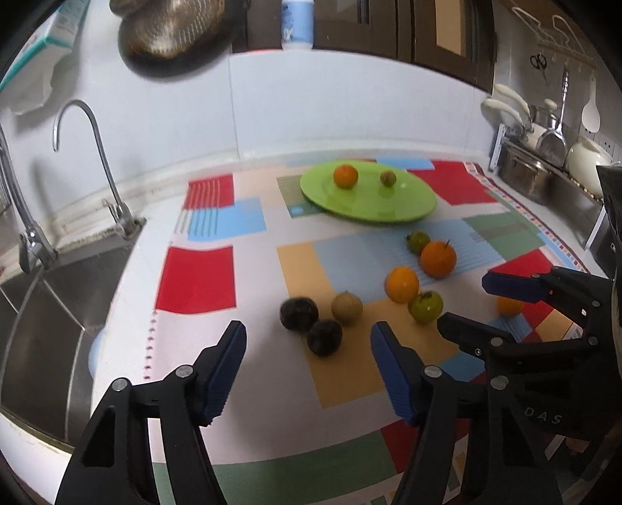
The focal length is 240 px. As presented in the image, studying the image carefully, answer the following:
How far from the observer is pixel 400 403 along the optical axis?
69 millimetres

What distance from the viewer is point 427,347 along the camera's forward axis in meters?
0.175

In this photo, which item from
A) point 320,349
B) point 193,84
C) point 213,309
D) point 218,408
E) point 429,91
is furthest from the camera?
point 429,91

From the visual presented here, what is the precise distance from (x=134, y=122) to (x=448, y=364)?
56.7 cm

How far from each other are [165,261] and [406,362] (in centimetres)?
25.8

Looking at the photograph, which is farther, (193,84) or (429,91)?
(429,91)

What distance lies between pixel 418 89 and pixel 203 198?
49.9 centimetres

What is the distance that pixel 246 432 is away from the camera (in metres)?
0.130

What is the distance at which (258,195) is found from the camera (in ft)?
1.230

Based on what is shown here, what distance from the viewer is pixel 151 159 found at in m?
0.352

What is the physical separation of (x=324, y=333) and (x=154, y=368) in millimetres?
140

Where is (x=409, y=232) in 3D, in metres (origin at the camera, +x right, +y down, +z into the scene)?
(0.135, -0.042, 0.296)

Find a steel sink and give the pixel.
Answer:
(46, 310)

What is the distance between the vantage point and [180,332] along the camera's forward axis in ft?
0.605

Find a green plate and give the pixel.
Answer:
(411,211)

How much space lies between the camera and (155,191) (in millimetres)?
384

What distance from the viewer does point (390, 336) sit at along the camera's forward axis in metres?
0.097

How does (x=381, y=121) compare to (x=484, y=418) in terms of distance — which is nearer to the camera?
(x=484, y=418)

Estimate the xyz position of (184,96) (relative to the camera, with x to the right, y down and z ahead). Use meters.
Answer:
(-0.216, -0.290, 0.298)
